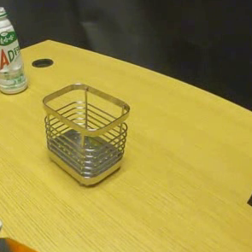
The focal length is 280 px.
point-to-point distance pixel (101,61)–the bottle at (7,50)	30.9 centimetres
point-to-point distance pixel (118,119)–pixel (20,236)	18.6 centimetres
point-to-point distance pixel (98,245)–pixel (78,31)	96.9 centimetres
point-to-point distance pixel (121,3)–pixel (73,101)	73.0 centimetres
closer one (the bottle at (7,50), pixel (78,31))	the bottle at (7,50)
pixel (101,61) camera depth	74.9 centimetres
